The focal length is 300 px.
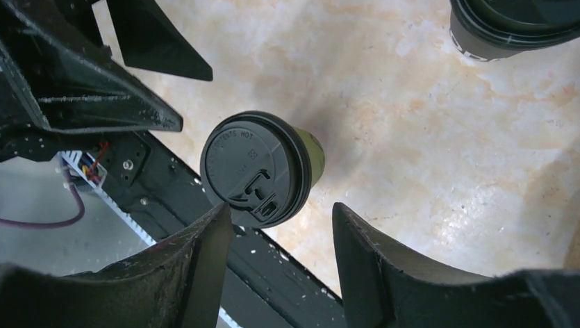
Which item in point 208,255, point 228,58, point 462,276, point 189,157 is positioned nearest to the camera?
point 462,276

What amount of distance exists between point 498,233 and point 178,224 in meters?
0.360

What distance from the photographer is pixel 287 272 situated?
34.9 cm

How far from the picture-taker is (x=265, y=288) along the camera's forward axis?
1.183 ft

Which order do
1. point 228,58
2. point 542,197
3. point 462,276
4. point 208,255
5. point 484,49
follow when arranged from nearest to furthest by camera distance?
point 462,276 < point 208,255 < point 484,49 < point 542,197 < point 228,58

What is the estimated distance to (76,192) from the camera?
1.479 ft

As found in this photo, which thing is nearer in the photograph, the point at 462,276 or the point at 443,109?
the point at 462,276

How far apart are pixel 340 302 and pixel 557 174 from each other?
23.9cm

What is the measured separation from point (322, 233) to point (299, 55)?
0.640ft

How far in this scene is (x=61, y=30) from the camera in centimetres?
15.7

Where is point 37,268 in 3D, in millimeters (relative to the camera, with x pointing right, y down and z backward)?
(-436, 180, -510)

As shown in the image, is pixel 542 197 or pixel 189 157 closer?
pixel 542 197

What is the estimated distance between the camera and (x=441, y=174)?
0.284 meters

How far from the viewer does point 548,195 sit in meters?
0.256

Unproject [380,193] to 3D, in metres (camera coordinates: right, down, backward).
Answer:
(0.092, 0.030, -0.306)

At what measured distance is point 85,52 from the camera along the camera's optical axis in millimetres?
164

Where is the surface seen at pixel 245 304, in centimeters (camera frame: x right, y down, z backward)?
(-5.5, 17.2, -36.7)

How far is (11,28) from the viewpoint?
0.496ft

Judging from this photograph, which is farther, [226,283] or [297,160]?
[226,283]

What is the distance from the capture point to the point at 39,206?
19.41 inches

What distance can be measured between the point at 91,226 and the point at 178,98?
25.2 centimetres

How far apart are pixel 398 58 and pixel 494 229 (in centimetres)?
18.3

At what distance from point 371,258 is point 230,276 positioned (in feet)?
1.065
